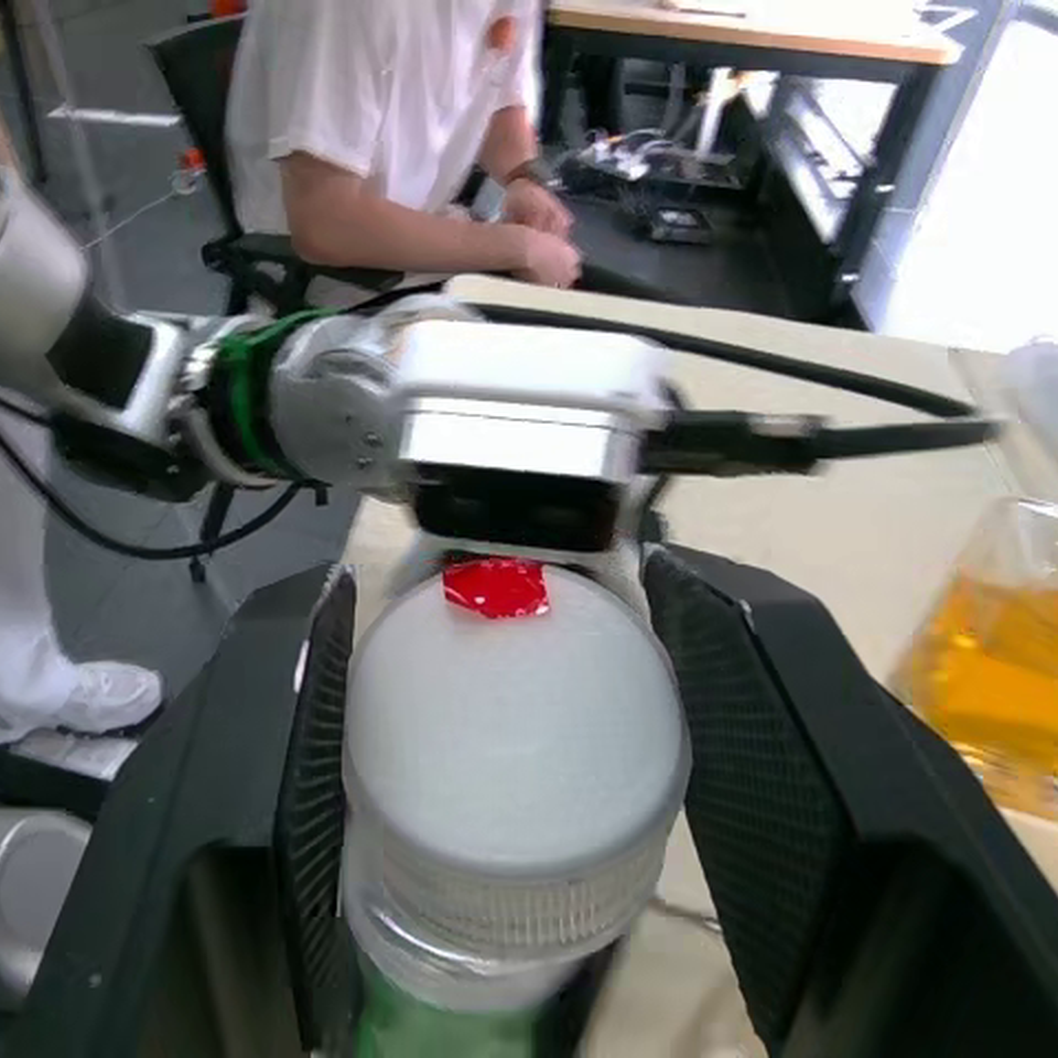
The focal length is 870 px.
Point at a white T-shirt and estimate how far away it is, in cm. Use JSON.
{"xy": [386, 89], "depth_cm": 91.0}
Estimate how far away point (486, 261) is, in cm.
95.1
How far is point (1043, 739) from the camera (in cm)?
32.3
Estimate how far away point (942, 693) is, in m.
0.338
